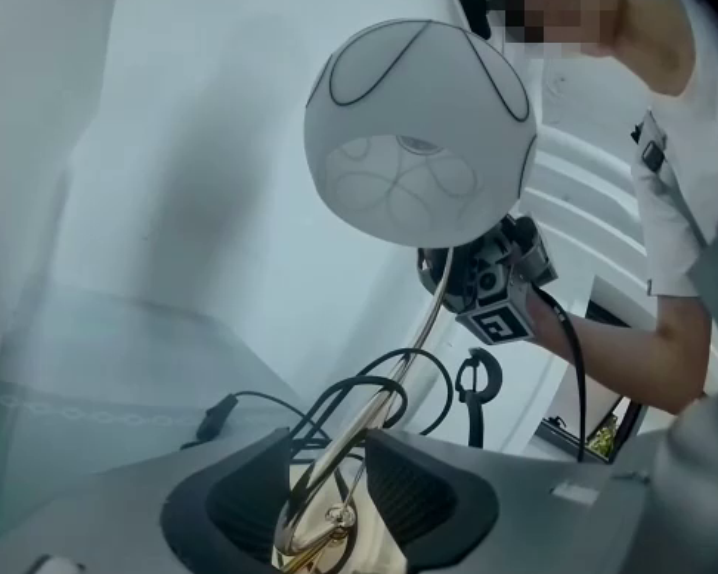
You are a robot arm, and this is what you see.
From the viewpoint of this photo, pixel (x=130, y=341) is 188mm away.
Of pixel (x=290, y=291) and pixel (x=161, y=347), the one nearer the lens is pixel (x=161, y=347).
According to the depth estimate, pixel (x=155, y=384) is 162mm from the camera.
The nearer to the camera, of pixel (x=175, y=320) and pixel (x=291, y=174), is pixel (x=175, y=320).
